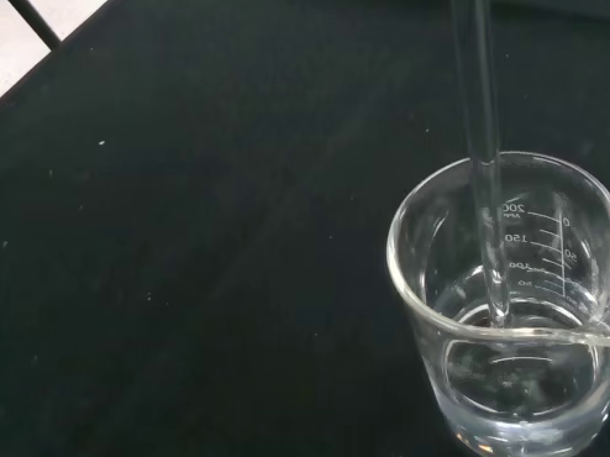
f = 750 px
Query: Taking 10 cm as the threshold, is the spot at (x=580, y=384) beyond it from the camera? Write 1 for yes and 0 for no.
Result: 1
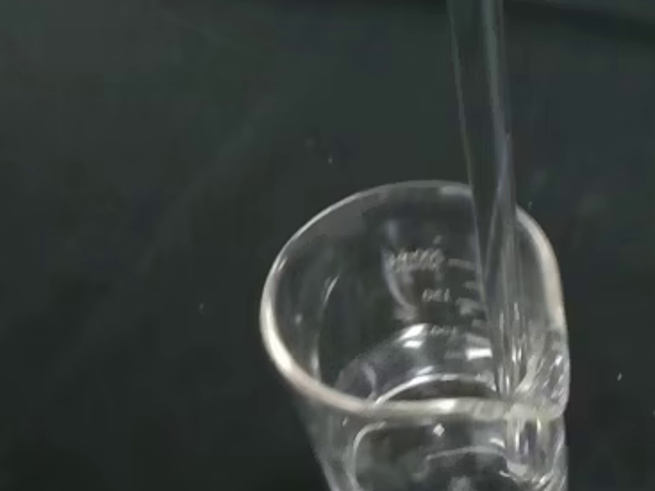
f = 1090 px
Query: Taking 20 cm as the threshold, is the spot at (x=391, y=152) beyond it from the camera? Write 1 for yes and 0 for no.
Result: 1
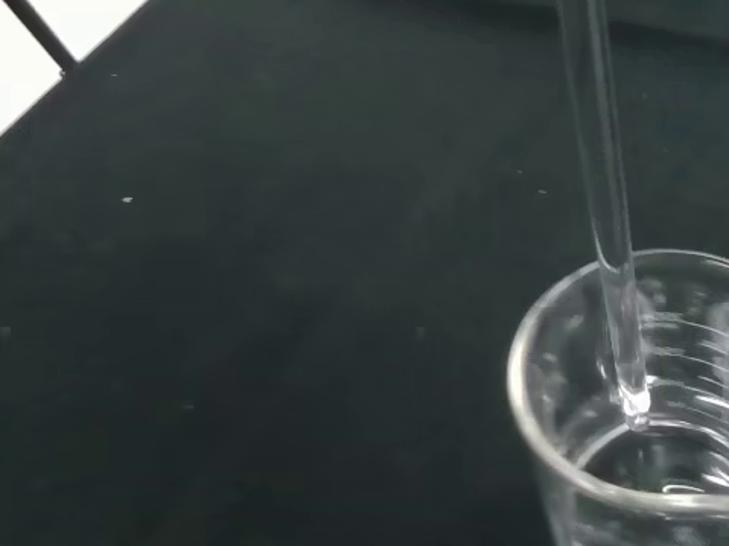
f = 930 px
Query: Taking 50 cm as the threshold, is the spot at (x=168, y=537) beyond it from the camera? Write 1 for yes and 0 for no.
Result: 0
